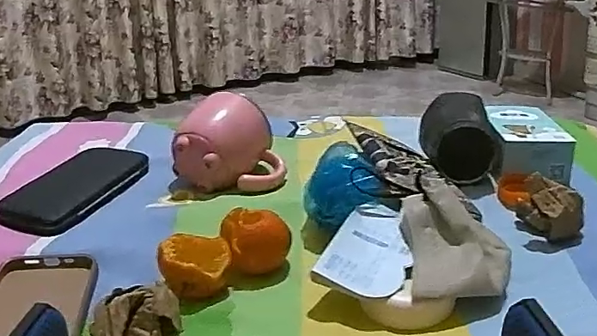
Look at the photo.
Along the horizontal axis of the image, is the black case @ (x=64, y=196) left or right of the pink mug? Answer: left
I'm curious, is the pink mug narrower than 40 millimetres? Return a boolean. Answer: false
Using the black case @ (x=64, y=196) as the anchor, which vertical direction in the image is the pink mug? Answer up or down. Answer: up
